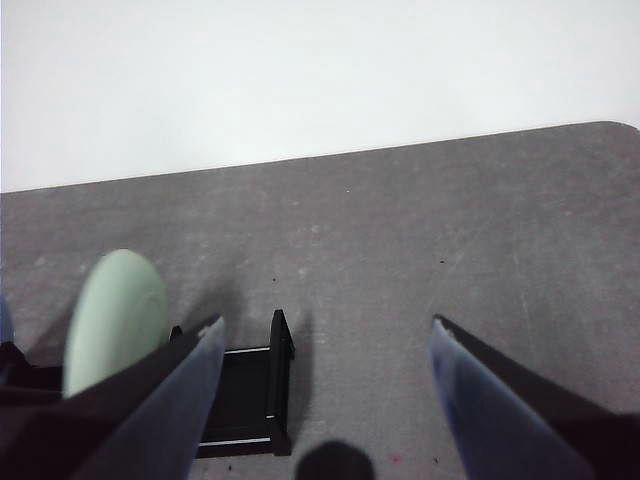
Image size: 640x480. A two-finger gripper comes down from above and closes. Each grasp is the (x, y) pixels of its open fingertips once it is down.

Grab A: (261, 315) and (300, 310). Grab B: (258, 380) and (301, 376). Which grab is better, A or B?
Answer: B

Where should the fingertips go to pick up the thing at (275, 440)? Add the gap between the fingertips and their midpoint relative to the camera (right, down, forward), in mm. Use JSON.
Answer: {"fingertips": [[264, 376], [295, 373]], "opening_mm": 32, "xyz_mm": [-48, 136, 452]}

